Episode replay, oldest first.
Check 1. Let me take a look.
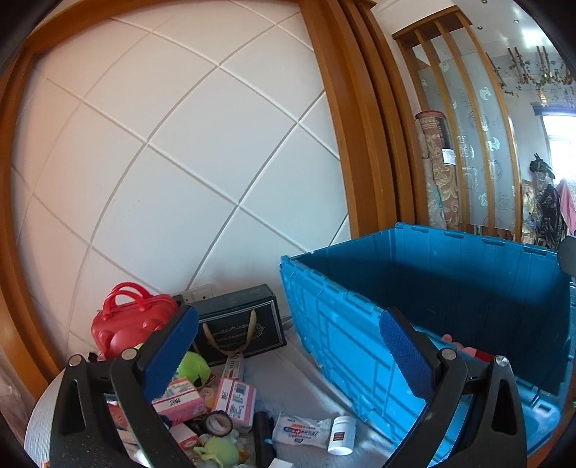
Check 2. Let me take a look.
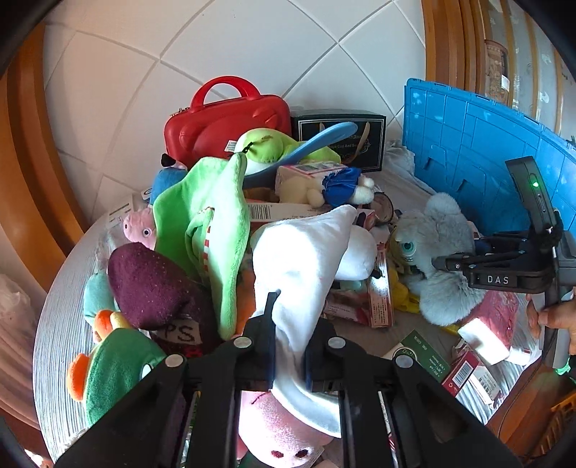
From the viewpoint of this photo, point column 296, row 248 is 11.2 centimetres away.
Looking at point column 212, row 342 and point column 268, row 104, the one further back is point column 268, row 104.
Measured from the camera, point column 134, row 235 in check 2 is 33.8 centimetres away.
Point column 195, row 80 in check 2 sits 49.0 centimetres from the camera.
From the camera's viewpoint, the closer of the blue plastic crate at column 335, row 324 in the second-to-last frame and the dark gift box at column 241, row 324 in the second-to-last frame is the blue plastic crate.
